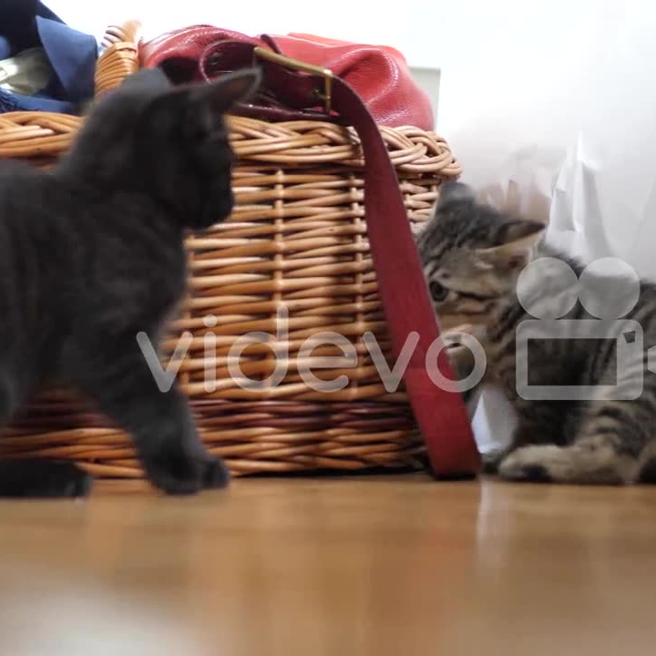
Checking: how far is the brass buckle near (302, 69) from my camera right now? Use a full sentence.

Along the camera's viewing axis, the brass buckle near (302, 69) is 75.4 centimeters out.

Checking: how far is point (29, 358) from my camera right now? Use a full sentence.

Along the camera's viewing axis, point (29, 358) is 66.1 centimeters out.

Checking: how far is point (520, 4) from my camera right now? Use a full sentence.

Along the camera's viewing axis, point (520, 4) is 95.4 centimeters out.

